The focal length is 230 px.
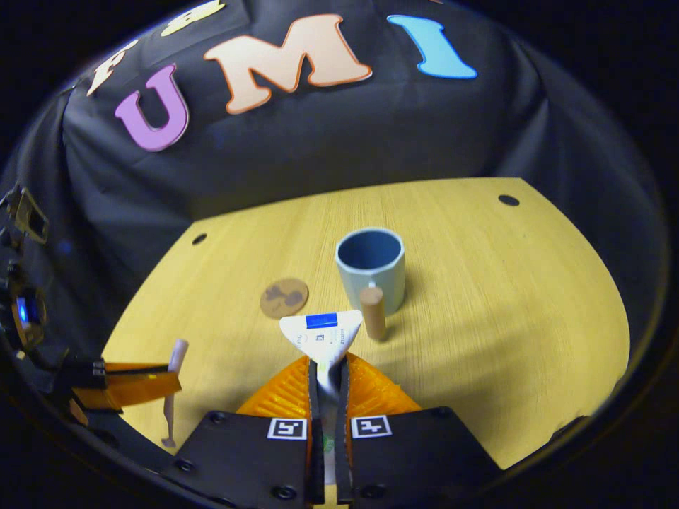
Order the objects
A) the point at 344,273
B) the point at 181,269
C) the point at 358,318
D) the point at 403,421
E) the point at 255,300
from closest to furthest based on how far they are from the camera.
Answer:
the point at 403,421, the point at 358,318, the point at 344,273, the point at 255,300, the point at 181,269

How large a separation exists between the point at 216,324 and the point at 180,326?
0.085 meters

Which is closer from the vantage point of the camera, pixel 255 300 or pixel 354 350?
pixel 354 350

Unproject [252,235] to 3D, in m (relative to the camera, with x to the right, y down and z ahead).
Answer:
(-0.192, -0.048, 0.476)

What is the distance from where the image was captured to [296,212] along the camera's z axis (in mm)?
525

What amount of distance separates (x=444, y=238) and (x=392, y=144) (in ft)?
1.093

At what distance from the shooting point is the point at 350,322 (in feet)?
0.415

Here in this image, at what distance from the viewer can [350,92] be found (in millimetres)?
413

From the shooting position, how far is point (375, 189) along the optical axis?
559 millimetres

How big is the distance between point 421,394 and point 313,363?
0.142m

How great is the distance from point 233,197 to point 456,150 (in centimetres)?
66.4

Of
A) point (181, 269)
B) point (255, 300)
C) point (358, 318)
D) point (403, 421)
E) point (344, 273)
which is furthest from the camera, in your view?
point (181, 269)

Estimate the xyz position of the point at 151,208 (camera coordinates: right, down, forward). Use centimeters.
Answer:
(-66.8, -19.6, 58.9)

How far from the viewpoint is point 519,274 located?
0.826 ft

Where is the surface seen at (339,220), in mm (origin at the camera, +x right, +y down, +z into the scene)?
(0, -79, 456)

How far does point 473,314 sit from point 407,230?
213 millimetres

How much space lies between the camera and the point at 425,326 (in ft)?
0.759

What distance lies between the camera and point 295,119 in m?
0.458

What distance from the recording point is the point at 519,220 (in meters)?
0.359

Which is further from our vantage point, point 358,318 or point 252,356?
point 252,356

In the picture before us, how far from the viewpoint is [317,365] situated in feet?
0.350

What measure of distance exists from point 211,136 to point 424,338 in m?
0.680

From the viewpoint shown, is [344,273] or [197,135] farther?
[197,135]
